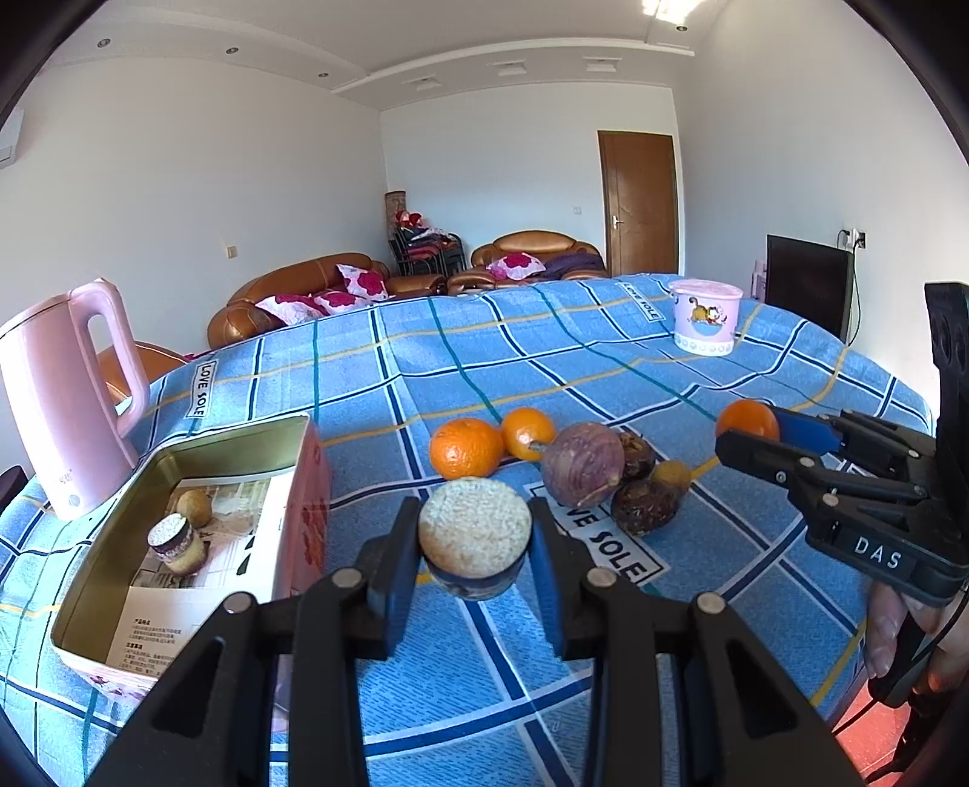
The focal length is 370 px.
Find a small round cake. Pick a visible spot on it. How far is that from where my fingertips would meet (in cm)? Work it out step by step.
Where the fingertips would meet: pixel (472, 510), depth ≈ 13.1 cm
Small round cake: pixel (476, 536), depth ≈ 10.2 cm
Forward = object depth - fingertip depth = 10.2 - 13.1 = -2.9 cm
Right of the fingertips ≈ 0.1 cm
Down from the fingertips ≈ 0.0 cm
Total distance = sqrt(forward^2 + right^2 + down^2) = sqrt((-2.9)^2 + 0.1^2 + 0.0^2) = 2.9 cm
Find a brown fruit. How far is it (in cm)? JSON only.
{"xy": [194, 507], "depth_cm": 19.6}
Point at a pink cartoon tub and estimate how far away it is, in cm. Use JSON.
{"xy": [706, 318], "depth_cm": 37.5}
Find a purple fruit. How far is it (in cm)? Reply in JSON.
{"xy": [582, 464], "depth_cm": 18.2}
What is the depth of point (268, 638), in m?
0.061
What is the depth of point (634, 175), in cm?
328.9
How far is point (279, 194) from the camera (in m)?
2.431
